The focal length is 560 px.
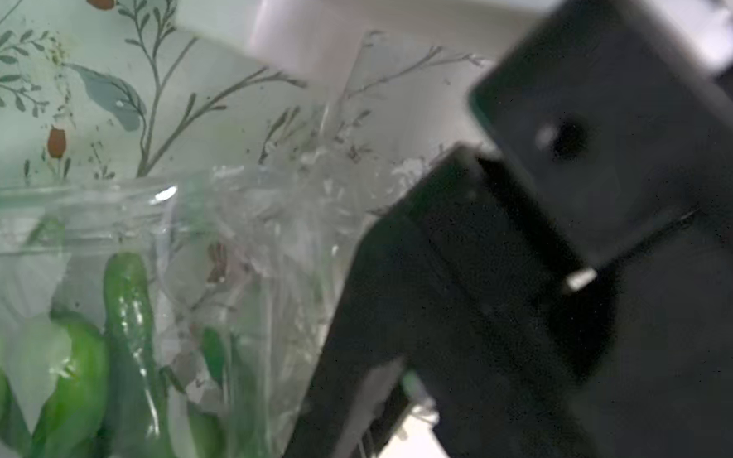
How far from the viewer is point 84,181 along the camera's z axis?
0.561 ft

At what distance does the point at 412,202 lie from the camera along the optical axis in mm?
84

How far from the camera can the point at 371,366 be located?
90 millimetres

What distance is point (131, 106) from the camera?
18.3 centimetres

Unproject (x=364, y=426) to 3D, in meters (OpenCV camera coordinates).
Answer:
(-0.001, 0.032, 0.097)

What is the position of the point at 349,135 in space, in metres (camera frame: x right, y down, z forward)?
(-0.008, -0.029, 0.201)

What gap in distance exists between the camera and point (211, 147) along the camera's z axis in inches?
7.36

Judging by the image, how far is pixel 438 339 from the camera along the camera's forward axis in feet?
0.274

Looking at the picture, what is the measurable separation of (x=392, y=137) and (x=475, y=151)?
125 millimetres

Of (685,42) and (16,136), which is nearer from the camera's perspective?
(685,42)

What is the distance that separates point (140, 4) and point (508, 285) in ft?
0.563

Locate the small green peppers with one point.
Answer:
(132,372)

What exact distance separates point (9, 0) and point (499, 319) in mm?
194

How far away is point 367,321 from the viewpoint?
89 mm

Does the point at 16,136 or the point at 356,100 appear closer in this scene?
the point at 16,136

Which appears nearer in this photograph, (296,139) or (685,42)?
(685,42)

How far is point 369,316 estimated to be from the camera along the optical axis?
89 mm
